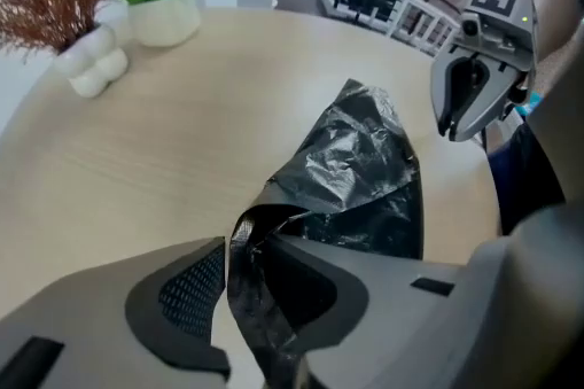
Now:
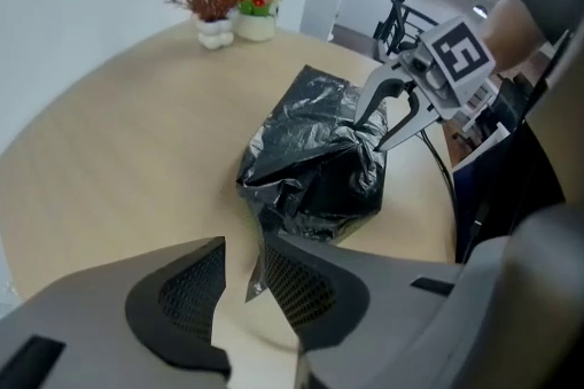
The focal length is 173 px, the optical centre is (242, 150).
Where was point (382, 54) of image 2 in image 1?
[329, 8]
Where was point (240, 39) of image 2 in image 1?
[144, 52]
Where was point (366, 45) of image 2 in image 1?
[309, 2]
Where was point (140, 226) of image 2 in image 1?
out of view
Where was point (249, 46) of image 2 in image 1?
[160, 60]
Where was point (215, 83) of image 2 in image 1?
[104, 199]
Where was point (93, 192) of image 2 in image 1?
out of view
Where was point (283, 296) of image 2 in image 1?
on the gripper
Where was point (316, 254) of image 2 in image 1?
on the gripper
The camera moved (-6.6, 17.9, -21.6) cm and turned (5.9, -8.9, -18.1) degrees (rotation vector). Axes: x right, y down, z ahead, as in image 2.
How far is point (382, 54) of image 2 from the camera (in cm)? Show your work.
Same point in image 1: (329, 8)
Lens distortion: too large to triangulate
Depth by eye ≈ 243.2 cm
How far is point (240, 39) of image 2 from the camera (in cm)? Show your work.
Same point in image 1: (144, 52)
Lens distortion: too large to triangulate
Depth by eye ≈ 52.3 cm
